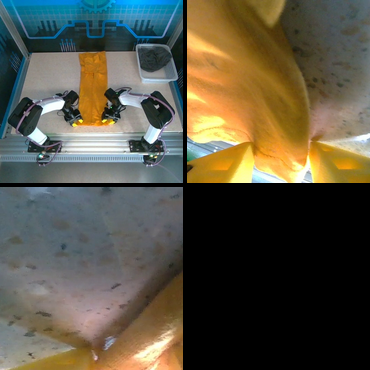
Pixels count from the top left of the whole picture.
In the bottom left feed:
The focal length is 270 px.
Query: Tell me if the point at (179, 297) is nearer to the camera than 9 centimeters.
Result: Yes.
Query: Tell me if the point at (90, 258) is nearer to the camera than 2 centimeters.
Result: No.
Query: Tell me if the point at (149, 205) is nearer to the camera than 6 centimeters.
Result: Yes.
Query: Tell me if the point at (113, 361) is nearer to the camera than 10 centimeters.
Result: Yes.
